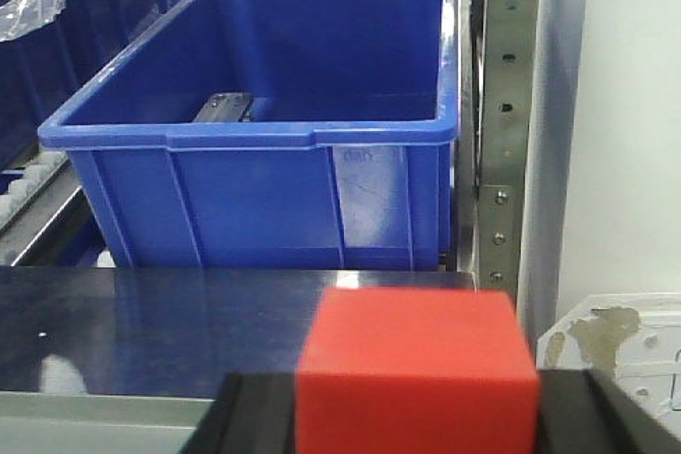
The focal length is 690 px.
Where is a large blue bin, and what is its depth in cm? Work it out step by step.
Location: (333, 181)
Edge pixels: (46, 122), (456, 122)
Span in pixels = 456 - 46 = 410 px
Actual span ≈ 34.3 cm
Distance = focal length * actual span / span in pixels = 690 * 34.3 / 410 = 57.7 cm
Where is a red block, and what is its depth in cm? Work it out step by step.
Location: (419, 383)
Edge pixels: (297, 427), (533, 435)
Span in pixels = sqrt((533 - 297)^2 + (435 - 427)^2) = 236 px
Actual span ≈ 3.2 cm
Distance = focal length * actual span / span in pixels = 690 * 3.2 / 236 = 9.4 cm
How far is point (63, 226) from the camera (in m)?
0.72
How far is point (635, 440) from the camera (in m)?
0.09
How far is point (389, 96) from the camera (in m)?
0.98
